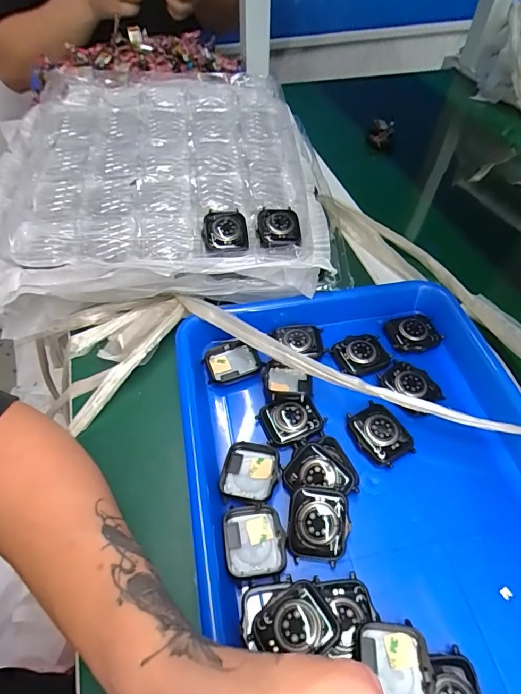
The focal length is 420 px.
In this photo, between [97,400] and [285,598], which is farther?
[97,400]

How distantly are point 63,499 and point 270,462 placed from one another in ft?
0.449

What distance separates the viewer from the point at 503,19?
0.695 meters

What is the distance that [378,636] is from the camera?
9.11 inches

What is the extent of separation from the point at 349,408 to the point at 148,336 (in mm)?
176

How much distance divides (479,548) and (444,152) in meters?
0.850

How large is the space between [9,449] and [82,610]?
0.372 feet

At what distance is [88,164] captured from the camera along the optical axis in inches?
16.44

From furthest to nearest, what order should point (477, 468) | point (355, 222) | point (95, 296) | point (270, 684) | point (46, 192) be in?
point (355, 222), point (46, 192), point (95, 296), point (477, 468), point (270, 684)

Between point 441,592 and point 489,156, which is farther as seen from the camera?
point 489,156

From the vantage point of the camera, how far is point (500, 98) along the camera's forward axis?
700 mm

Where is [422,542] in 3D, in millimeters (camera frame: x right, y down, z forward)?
(106, 129, 274)

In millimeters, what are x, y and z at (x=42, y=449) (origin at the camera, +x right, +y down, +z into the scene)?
(-136, 64, 259)

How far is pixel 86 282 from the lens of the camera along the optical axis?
1.121 ft

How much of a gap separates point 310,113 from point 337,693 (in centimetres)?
92.2

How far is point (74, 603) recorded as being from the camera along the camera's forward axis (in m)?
0.195

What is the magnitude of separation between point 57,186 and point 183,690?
0.406m

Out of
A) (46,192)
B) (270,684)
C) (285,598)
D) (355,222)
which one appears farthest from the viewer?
(355,222)

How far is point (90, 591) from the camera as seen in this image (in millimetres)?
191

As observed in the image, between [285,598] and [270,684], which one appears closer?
[270,684]

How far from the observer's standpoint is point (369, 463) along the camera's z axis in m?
0.304

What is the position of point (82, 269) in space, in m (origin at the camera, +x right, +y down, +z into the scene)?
(-0.147, -0.064, 0.343)

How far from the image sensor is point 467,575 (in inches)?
10.31
